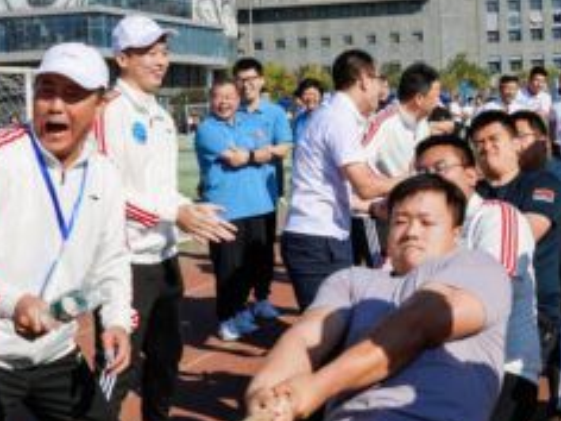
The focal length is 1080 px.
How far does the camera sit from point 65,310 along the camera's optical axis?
3.50m

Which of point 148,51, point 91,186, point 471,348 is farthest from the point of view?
point 148,51

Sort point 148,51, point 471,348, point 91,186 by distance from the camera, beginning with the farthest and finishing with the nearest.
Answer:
point 148,51
point 91,186
point 471,348

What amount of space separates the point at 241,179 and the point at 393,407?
6009 mm

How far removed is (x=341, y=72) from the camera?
6034 millimetres

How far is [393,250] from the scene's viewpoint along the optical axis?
12.0ft

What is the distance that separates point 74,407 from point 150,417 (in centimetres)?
183

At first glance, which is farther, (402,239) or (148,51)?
(148,51)

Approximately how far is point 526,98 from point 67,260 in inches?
411

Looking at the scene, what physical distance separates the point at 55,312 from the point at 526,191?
7.85 feet

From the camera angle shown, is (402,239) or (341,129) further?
(341,129)

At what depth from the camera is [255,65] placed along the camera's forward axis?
9.19 meters

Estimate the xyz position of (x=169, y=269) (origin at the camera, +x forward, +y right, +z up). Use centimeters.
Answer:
(563, -54, -29)

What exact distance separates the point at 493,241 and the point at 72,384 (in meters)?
1.59

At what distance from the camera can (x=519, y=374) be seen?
4039 mm

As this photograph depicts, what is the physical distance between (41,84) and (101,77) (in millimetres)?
197

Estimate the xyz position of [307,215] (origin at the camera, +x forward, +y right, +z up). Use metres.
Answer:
(5.79, 0.15, -0.02)

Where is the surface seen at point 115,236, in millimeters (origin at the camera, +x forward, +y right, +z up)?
(4115, -593, -91)

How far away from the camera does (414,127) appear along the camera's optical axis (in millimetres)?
7364

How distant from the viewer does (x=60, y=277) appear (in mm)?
3829

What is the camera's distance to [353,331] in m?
3.44

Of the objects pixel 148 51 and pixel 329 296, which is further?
pixel 148 51

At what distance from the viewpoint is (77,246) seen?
12.7ft
